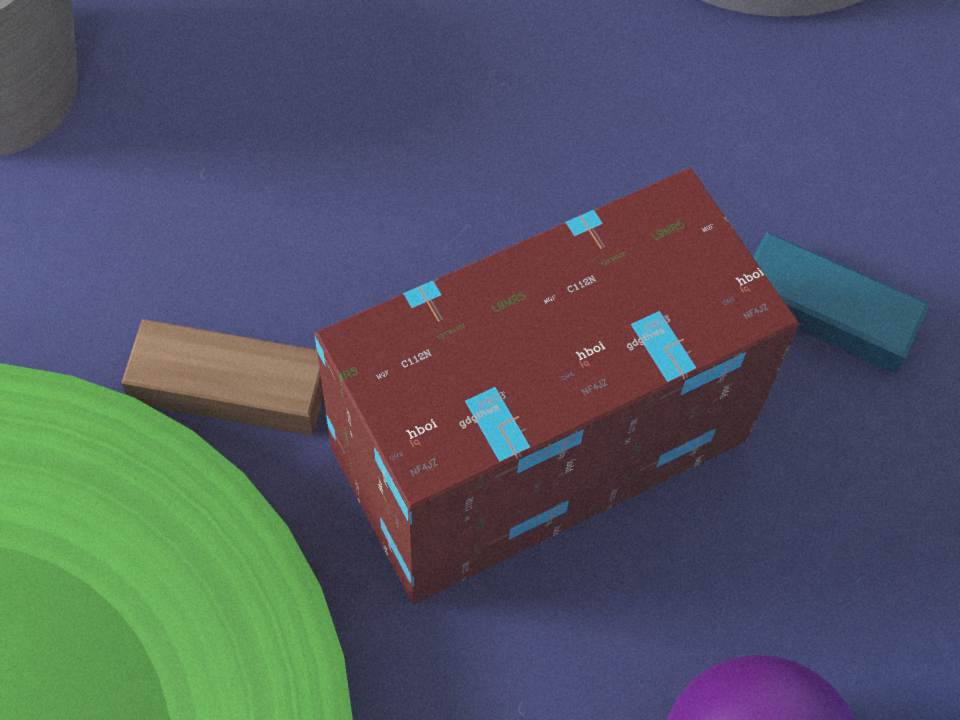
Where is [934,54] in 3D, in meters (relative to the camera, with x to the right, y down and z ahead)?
(0.173, -0.116, 0.588)

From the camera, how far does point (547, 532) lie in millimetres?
489

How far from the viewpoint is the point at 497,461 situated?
0.417m

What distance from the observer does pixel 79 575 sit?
0.482 metres

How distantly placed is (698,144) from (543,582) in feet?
0.585

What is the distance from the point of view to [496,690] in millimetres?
473

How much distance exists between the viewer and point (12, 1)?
48.0 centimetres

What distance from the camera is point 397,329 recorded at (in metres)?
0.434

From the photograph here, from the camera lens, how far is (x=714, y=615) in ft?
1.594

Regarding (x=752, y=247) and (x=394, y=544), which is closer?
(x=394, y=544)

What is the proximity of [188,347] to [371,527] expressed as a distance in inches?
3.31

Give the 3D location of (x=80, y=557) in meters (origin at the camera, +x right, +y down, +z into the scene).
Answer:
(-0.125, 0.062, 0.483)

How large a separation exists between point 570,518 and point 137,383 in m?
0.146

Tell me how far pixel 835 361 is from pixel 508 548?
0.134 metres

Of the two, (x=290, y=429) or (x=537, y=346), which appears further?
(x=290, y=429)

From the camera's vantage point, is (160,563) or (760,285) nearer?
(760,285)

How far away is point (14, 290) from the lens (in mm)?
531
